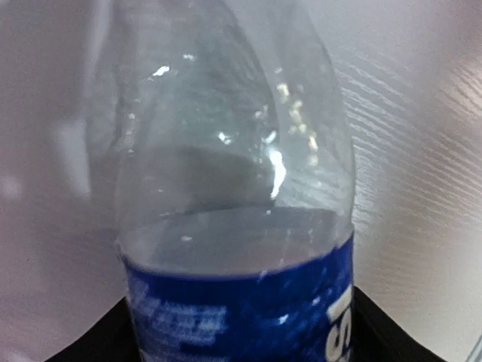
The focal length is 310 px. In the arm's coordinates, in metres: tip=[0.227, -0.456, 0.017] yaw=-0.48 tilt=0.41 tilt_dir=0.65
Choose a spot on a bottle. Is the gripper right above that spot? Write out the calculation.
Bottle: at (223, 111)
Going straight down, the gripper lands at: (238, 283)
Offset right in the picture ≈ -0.005 m
Offset up in the picture ≈ 0.063 m
Picture right, in the arm's axes = (cos(yaw), sin(yaw)) = (cos(-0.48), sin(-0.48)) = (0.887, -0.462)
Picture up, in the arm's axes = (-sin(yaw), cos(yaw)) = (0.462, 0.887)
Move = offset right · picture right + offset up · picture up = -0.005 · (0.887, -0.462) + 0.063 · (0.462, 0.887) = (0.025, 0.058) m
Goal = tip + move = (0.227, -0.456) + (0.025, 0.058) = (0.252, -0.398) m
Length of the move = √(0.025² + 0.058²) = 0.063 m
Lined up (within 0.02 m)? 0.063 ≥ 0.02, so no
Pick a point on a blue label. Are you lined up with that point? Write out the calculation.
Blue label: at (285, 318)
Going straight down, the gripper lands at: (238, 283)
Offset right in the picture ≈ 0.001 m
Offset up in the picture ≈ 0.020 m (as if seen from straight overhead; perspective puts the point's pixel below the landing spot)
Picture right, in the arm's axes = (cos(yaw), sin(yaw)) = (cos(-0.48), sin(-0.48)) = (0.887, -0.462)
Picture up, in the arm's axes = (-sin(yaw), cos(yaw)) = (0.462, 0.887)
Move = offset right · picture right + offset up · picture up = 0.001 · (0.887, -0.462) + 0.020 · (0.462, 0.887) = (0.010, 0.017) m
Goal = tip + move = (0.227, -0.456) + (0.010, 0.017) = (0.237, -0.439) m
Length of the move = √(0.010² + 0.017²) = 0.01972 m
Lined up (within 0.02 m)? 0.01972 < 0.02, so yes
